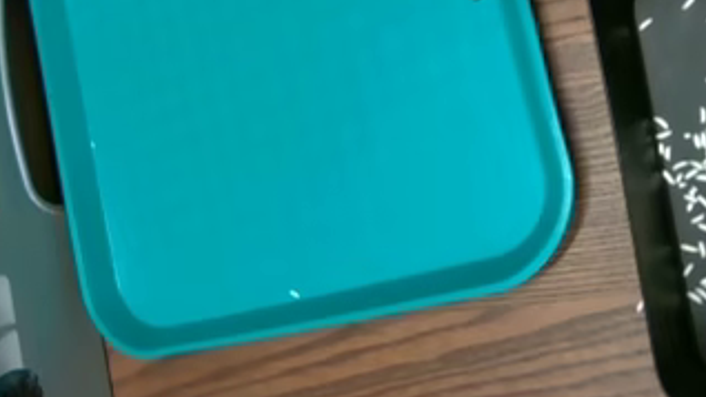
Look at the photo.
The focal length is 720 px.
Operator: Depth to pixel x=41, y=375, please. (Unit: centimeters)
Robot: 42.9 centimeters.
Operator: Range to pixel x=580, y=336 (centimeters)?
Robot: 31.1 centimeters.
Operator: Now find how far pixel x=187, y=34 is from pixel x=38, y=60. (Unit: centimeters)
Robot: 11.4 centimeters.
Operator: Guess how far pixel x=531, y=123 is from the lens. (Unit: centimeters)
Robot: 31.2 centimeters.
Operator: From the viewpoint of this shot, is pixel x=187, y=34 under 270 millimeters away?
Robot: No.
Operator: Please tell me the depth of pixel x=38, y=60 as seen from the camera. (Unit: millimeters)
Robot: 457 millimeters.
